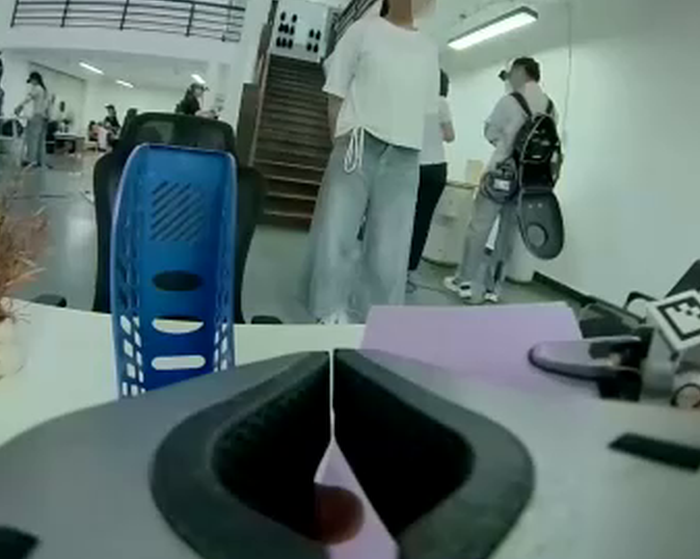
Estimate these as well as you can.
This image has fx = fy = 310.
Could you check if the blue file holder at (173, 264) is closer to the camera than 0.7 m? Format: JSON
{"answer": true}
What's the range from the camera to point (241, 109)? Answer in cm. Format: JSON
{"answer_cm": 221.9}
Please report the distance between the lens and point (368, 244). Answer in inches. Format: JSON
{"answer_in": 47.8}
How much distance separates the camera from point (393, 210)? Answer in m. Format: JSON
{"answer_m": 1.152}
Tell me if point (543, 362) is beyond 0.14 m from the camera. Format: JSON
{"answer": true}
